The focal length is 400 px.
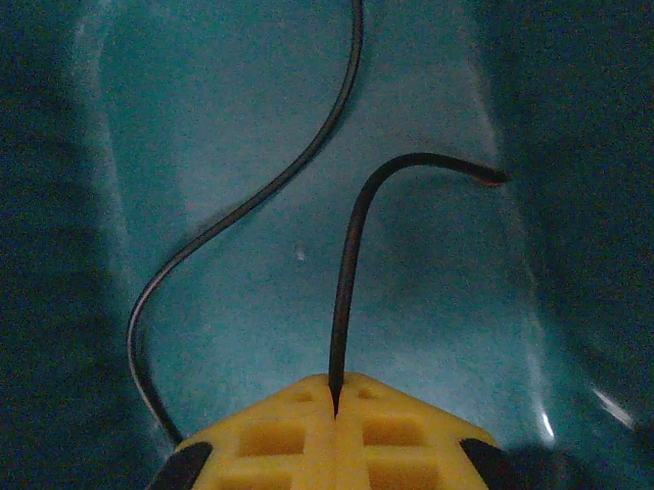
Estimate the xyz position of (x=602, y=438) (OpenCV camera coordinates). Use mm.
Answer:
(72, 51, 104)

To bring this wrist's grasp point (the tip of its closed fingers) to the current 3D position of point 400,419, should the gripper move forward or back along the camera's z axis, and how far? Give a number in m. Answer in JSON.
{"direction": "back", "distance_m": 0.022}

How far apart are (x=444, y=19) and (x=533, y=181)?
0.184 feet

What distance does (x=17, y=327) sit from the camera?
111 mm

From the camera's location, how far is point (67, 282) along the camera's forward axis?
0.419ft

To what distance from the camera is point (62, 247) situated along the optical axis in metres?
0.129

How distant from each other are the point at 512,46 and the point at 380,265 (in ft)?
0.235

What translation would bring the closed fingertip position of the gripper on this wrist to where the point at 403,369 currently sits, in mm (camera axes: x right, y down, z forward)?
(23, 5, 37)

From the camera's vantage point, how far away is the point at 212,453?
6.1 cm

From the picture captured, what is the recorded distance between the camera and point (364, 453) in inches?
2.37

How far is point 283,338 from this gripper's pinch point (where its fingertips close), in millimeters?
47

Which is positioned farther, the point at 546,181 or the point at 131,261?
the point at 131,261

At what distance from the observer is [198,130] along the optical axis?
5.46 inches

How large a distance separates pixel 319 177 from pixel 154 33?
0.259 ft

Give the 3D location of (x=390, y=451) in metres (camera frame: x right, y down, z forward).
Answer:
(0.009, 0.031, 0.060)

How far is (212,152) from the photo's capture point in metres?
0.138

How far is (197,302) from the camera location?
14.2 cm

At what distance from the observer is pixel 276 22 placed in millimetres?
132

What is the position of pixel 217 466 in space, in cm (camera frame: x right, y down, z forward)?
(-1.7, 3.2, 5.8)

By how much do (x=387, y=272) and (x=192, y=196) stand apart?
0.238 ft

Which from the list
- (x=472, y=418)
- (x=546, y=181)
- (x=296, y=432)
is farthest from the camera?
(x=472, y=418)

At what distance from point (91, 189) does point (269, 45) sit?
3.14 inches

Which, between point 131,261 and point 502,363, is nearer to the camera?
point 502,363

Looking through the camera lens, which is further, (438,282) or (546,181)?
(438,282)

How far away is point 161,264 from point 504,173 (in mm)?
118

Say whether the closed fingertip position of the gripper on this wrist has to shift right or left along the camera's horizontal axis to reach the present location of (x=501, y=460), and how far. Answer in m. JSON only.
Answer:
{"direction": "right", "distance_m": 0.024}

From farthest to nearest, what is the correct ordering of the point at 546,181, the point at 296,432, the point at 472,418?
the point at 472,418 > the point at 546,181 > the point at 296,432
